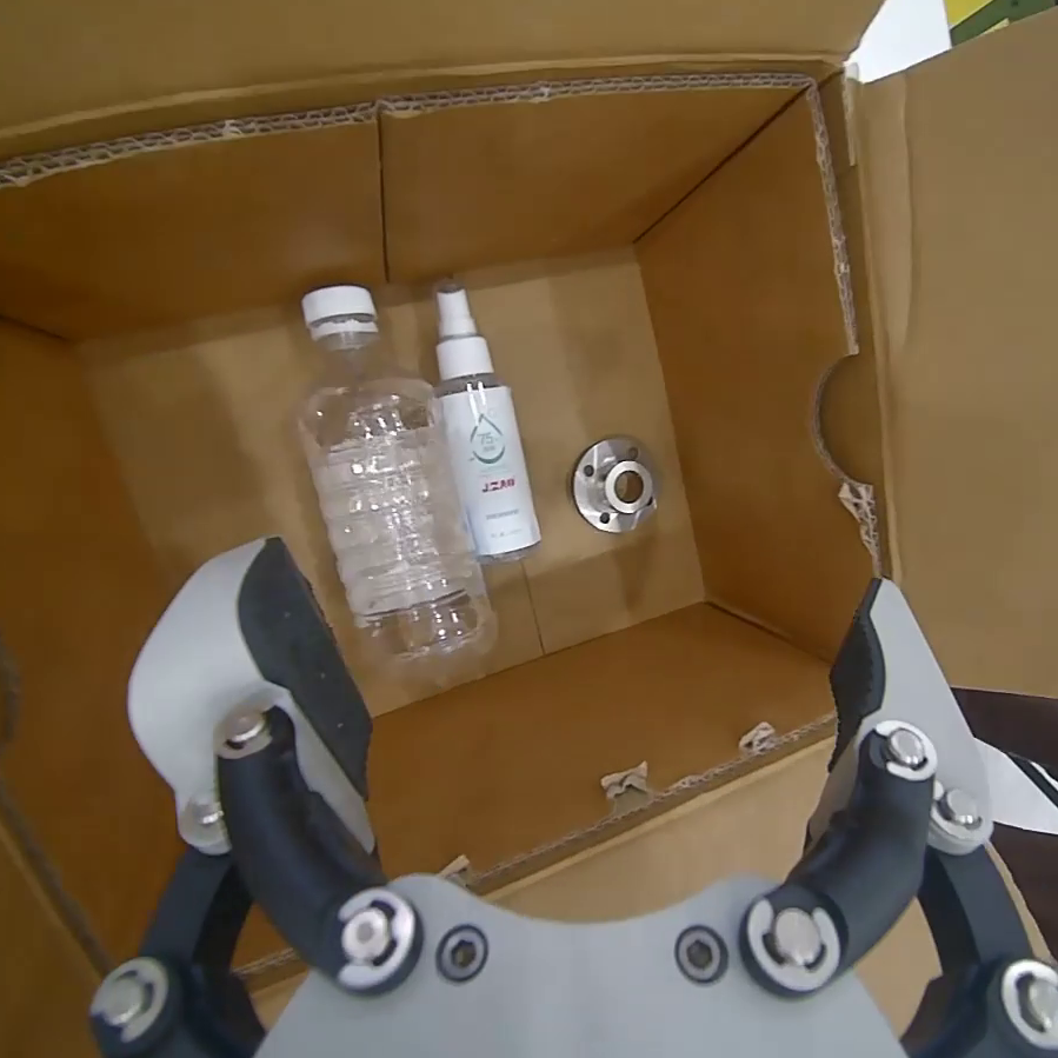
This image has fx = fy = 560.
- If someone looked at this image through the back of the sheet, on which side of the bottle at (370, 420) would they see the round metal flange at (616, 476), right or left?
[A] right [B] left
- B
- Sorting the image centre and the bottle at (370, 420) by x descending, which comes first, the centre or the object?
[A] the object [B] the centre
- B
